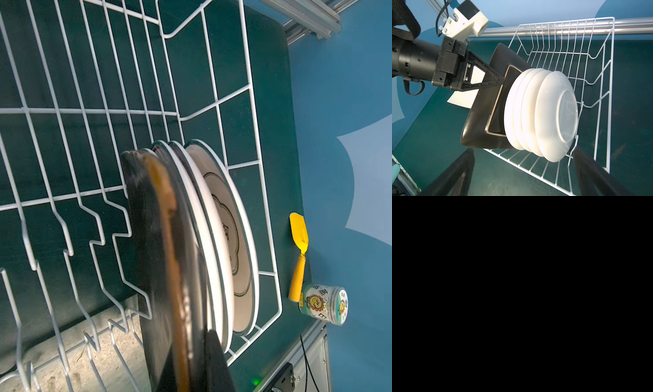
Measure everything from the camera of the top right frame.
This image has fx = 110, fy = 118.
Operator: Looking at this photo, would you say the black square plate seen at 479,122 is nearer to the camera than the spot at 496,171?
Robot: yep
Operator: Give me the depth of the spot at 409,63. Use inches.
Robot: 5.7 inches
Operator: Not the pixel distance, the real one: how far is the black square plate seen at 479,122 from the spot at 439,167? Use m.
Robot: 0.365 meters
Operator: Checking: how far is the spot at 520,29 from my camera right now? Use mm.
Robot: 483 millimeters
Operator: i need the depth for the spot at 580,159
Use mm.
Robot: 87 millimeters
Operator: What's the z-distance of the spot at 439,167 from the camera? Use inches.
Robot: 16.7 inches
